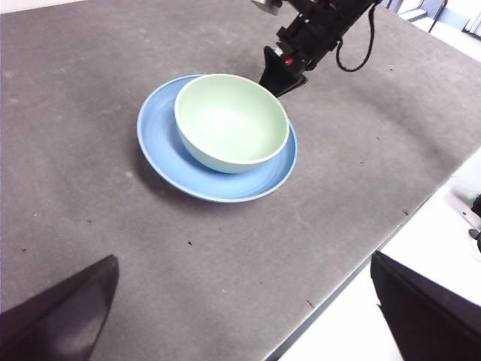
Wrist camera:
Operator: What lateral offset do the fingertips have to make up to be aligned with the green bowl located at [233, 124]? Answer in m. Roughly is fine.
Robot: 0.02m to the left, approximately.
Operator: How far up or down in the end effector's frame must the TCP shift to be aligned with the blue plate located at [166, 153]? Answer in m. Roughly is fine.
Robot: The gripper should go 0.05m down.
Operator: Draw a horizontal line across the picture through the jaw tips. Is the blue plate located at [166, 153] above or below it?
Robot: The blue plate located at [166, 153] appears above the jaw tips in the picture.
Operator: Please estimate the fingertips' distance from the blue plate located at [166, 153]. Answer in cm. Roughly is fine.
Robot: That's about 34cm.
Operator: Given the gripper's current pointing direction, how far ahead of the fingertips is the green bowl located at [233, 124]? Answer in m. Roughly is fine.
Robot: About 0.38m along the axis.
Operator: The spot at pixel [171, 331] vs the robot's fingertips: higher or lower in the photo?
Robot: In the photo, the spot at pixel [171, 331] appears lower than the robot's fingertips.
